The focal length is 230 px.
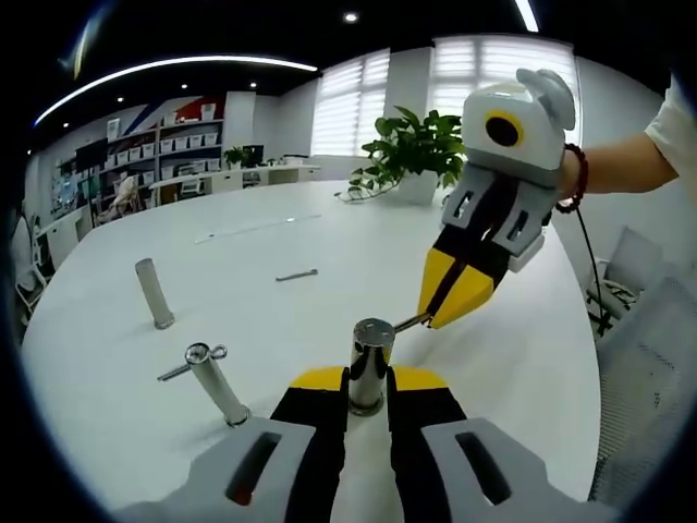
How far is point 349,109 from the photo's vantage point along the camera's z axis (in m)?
3.055

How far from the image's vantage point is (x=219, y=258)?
285 millimetres

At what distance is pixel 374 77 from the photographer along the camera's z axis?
2.560 meters

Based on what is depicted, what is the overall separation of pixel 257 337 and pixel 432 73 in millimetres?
3105

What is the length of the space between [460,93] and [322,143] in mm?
2570

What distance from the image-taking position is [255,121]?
159.90 inches

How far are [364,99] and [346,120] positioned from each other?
1.548ft

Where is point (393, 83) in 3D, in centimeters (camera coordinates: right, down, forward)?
(37.9, -240.8, 232.6)

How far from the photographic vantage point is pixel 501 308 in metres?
0.238

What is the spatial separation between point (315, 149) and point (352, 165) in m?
1.118

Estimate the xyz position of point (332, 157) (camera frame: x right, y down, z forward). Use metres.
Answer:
(-0.538, -1.819, 3.541)

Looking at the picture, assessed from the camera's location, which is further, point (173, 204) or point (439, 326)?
point (173, 204)

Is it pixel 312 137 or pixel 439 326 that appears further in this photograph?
pixel 312 137

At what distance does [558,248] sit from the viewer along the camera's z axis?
0.552m

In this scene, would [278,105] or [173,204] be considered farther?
[278,105]

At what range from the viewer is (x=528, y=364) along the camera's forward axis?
0.518 feet

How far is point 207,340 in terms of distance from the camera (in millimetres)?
154

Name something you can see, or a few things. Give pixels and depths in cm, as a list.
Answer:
- upright metal pin (370,351): 9.7 cm
- loose cotter pin (296,276): 26.4 cm
